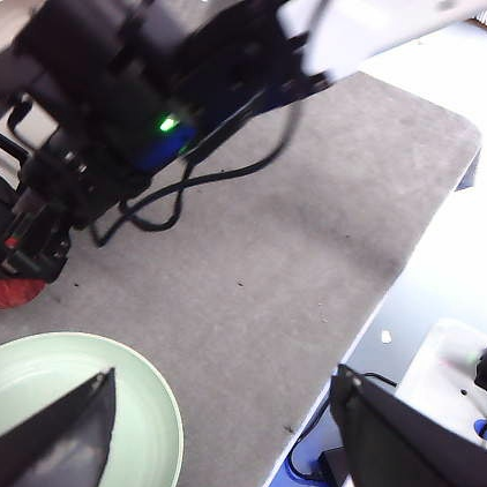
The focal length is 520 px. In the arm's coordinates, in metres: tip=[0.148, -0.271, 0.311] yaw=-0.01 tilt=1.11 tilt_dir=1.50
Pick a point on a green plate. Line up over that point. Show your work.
Green plate: at (16, 390)
Spot straight below the gripper: below the picture
Error right in the picture: about -0.143 m
Error up in the picture: about 0.163 m
Picture right, in the arm's axes = (cos(yaw), sin(yaw)) = (cos(-0.01), sin(-0.01)) = (1.000, -0.010)
Picture up, in the arm's axes = (-sin(yaw), cos(yaw)) = (0.010, 1.000)
Move = error right * picture right + error up * picture up = -0.143 * (1.000, -0.010) + 0.163 * (0.010, 1.000) = (-0.141, 0.164) m
New position = tip + move = (0.148, -0.271) + (-0.141, 0.164) = (0.007, -0.107) m
Distance to move = sqrt((-0.141)^2 + 0.164^2) = 0.216 m
Lined up already (within 0.02 m)? 0.216 >= 0.02, so no
